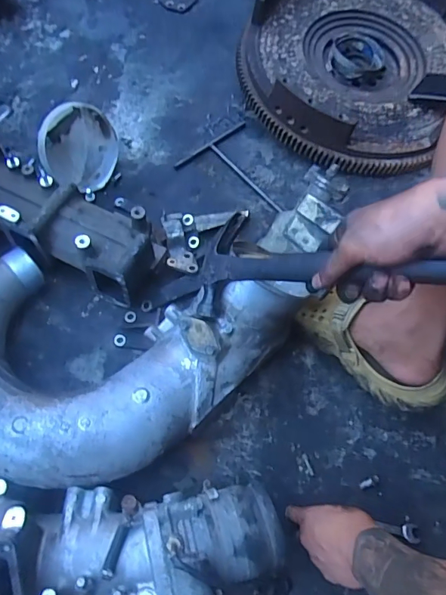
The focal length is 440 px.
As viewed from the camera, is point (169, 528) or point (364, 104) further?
point (364, 104)

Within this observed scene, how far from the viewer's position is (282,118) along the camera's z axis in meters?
0.83

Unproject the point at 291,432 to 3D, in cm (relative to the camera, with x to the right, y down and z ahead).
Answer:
(10.3, 20.6, 67.2)

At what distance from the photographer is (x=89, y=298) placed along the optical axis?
73.1 cm

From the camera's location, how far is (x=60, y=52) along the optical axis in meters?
0.92

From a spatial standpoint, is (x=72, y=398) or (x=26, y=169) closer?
(x=72, y=398)

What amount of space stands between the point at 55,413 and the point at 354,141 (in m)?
0.68

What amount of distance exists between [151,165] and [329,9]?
48.6cm

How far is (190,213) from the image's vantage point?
797 millimetres

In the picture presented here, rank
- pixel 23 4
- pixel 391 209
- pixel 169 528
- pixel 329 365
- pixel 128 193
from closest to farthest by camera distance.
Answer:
pixel 391 209 < pixel 169 528 < pixel 329 365 < pixel 128 193 < pixel 23 4

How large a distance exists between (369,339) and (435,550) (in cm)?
29.9

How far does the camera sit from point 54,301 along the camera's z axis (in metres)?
0.72

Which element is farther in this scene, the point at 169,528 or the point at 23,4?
the point at 23,4

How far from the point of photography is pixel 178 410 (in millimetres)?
554

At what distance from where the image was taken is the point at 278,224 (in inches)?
26.11

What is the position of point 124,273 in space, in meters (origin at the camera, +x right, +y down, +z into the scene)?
(-0.144, -0.035, 0.626)

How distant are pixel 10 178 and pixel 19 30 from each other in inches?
17.71

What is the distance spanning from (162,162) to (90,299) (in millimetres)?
312

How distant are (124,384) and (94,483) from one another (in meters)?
0.12

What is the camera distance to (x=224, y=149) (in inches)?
34.45

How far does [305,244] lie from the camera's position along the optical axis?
2.112 ft

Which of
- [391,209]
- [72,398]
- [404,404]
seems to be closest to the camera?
[391,209]

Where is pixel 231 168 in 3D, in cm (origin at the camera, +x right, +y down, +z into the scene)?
(1.5, -24.8, 85.8)
